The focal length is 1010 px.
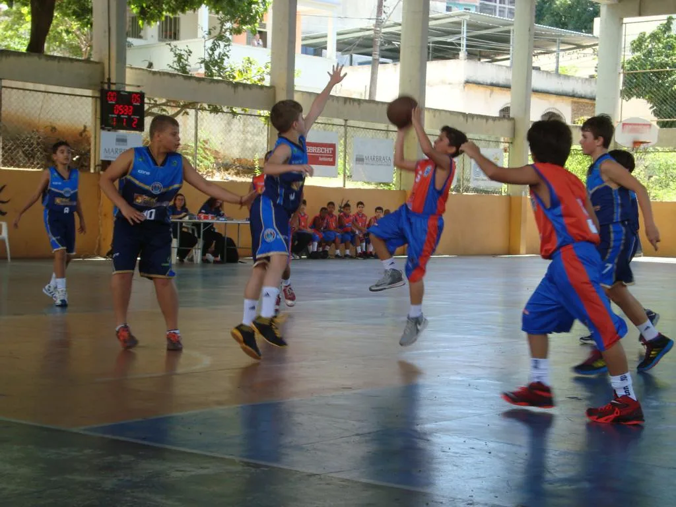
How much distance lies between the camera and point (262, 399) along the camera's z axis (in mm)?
5883

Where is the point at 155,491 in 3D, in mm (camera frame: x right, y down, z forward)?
(-692, 903, 3812)

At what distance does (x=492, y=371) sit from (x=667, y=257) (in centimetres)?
2945

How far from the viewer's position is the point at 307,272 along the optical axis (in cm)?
1873

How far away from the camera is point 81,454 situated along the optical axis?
437cm

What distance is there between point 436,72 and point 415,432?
1629 inches

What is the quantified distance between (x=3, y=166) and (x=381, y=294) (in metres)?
10.7

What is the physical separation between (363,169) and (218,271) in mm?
10362

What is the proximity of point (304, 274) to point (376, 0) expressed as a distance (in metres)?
39.5

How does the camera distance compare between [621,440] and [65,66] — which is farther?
[65,66]

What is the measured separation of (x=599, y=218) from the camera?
765cm

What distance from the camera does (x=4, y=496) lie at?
3.71m

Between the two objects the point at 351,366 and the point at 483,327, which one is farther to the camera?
the point at 483,327

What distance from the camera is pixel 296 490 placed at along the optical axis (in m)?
3.89

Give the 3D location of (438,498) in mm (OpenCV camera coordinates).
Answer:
(382, 938, 3844)

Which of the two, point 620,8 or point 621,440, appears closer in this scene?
point 621,440

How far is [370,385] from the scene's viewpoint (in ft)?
21.2

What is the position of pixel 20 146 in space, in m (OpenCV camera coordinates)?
(-6.71, -2.25, 21.25)

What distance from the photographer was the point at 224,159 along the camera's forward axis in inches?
1001

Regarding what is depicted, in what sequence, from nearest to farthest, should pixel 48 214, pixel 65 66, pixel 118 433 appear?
pixel 118 433 < pixel 48 214 < pixel 65 66

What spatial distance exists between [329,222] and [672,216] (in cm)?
1481

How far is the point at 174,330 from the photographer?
25.8 feet

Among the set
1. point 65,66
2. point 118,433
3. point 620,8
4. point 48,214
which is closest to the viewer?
point 118,433
